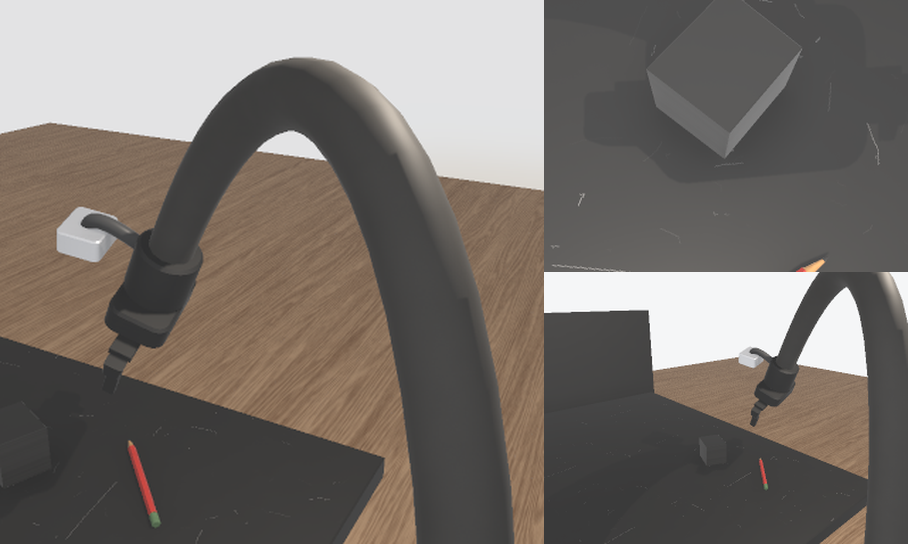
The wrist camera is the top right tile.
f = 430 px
**Question:** Tell me if the box at (x=723, y=72) is nearer to the camera than 520 mm. Return a boolean.
**Answer:** True

**Question:** please estimate depth for pixel (x=613, y=215)
Answer in millimeters.
**Answer:** 267 mm

**Question:** depth from camera for pixel (x=601, y=54)
Answer in millimeters.
**Answer:** 298 mm

**Question:** Please report the distance between the lens and pixel (x=844, y=107). Answer in millimeters.
**Answer:** 297 mm

**Question:** Checking: how far is pixel (x=578, y=39) from my camera right now in millimeters?
**Answer:** 300 mm

**Question:** I'm checking: pixel (x=549, y=67) further than 190 mm from the camera? Return a boolean.
**Answer:** True

**Question:** how far away is pixel (x=760, y=133) from the camera in this shot
Answer in millimeters.
**Answer:** 288 mm

